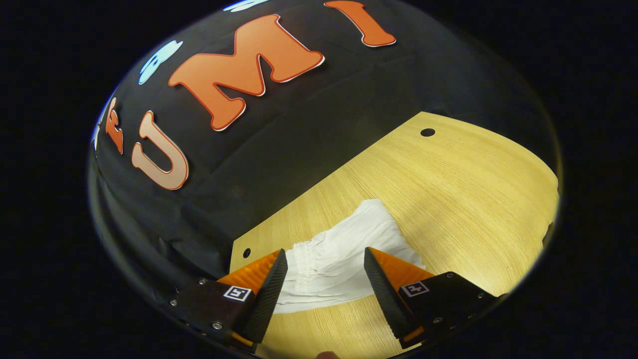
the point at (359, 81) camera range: 14.0 in
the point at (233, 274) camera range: 3.3 in
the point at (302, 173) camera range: 20.4 in
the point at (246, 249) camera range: 22.0 in
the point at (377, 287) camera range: 3.5 in
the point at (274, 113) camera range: 14.3 in
